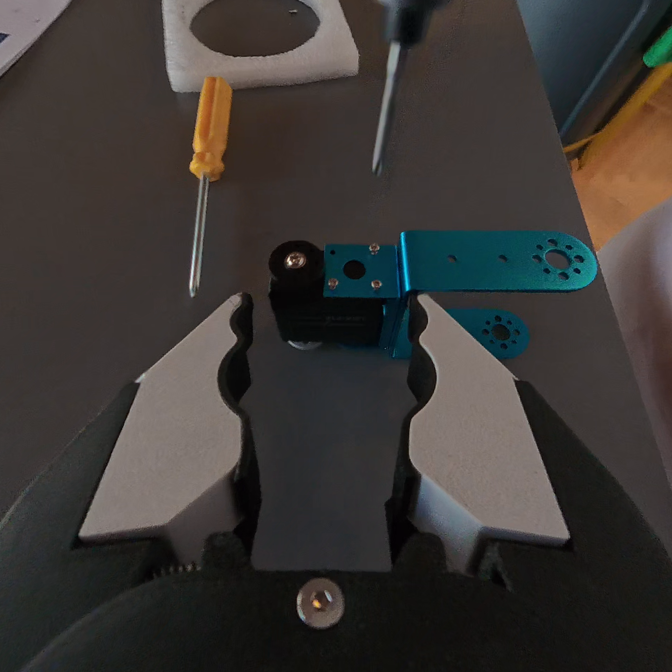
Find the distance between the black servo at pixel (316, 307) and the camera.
0.143 meters
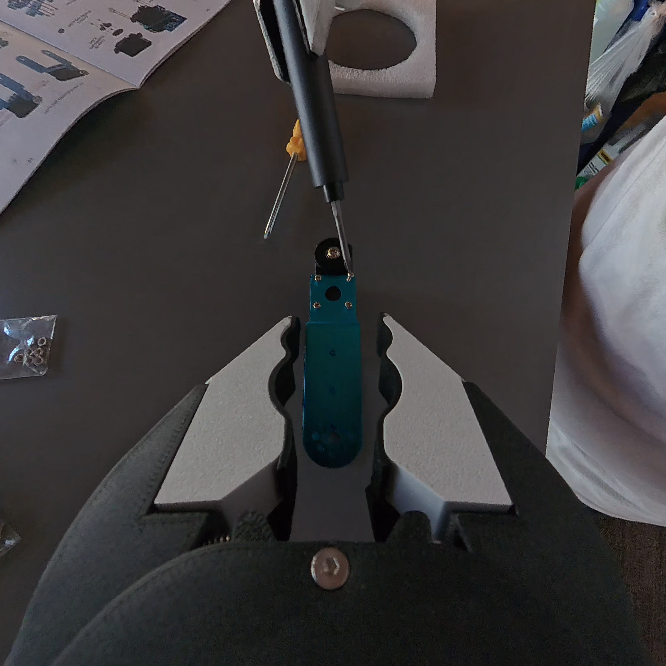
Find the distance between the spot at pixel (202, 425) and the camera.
0.080 meters
